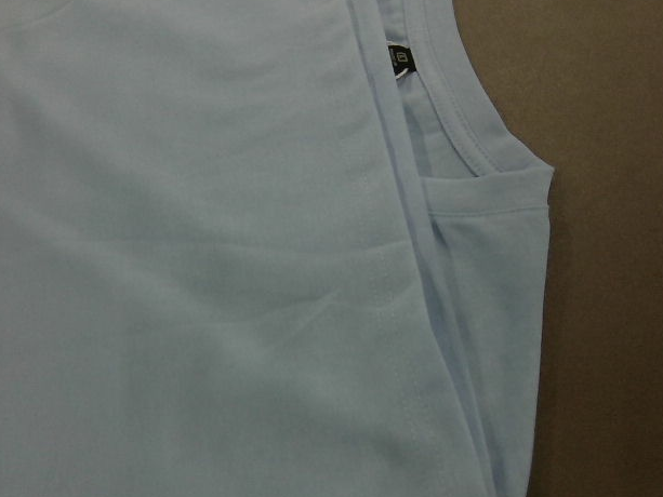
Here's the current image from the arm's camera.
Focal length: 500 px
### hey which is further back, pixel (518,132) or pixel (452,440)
pixel (518,132)

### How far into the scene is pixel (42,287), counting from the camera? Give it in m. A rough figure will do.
0.25 m

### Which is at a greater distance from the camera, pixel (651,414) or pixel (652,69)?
pixel (652,69)

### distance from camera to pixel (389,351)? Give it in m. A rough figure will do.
0.20 m

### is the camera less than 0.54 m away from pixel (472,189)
yes

